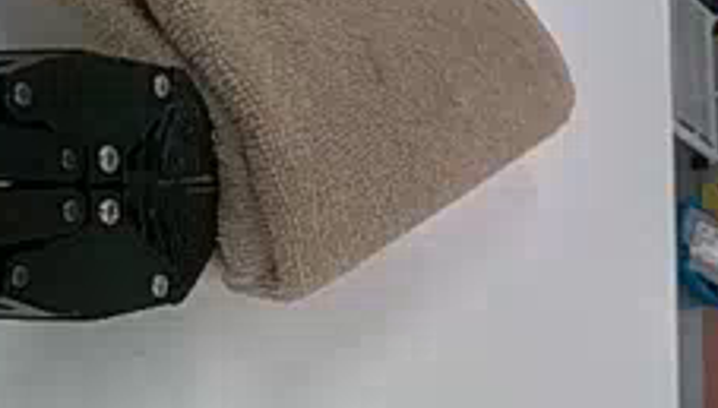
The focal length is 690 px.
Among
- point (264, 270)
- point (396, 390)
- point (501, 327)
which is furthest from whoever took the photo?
point (501, 327)

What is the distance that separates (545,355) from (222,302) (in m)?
0.161

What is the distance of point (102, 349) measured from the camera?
19.8 centimetres

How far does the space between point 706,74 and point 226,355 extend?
7.301 ft

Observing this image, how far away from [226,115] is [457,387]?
0.143 metres

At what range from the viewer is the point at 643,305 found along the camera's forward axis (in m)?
0.364

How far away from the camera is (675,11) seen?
2015mm

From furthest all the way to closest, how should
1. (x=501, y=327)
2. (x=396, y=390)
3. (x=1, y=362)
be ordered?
(x=501, y=327) > (x=396, y=390) > (x=1, y=362)

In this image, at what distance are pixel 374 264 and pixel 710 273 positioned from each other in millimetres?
1847

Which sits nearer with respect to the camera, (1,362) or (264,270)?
(1,362)

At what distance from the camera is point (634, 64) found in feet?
1.330

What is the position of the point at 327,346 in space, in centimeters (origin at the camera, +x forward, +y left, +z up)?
(24.2, 1.0, -4.9)

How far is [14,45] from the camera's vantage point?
0.672 feet

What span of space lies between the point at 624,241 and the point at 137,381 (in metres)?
0.264

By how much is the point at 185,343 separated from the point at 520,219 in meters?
0.167

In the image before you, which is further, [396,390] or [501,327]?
[501,327]

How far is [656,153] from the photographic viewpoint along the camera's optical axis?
0.402 metres

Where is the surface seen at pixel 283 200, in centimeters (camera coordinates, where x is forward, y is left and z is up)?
(20.8, 2.2, 0.1)

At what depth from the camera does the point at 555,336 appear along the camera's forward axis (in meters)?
0.317

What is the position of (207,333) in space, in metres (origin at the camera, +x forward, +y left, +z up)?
(0.217, 0.045, -0.039)

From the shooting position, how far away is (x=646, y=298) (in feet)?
1.203

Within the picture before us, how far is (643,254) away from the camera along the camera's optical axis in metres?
0.373
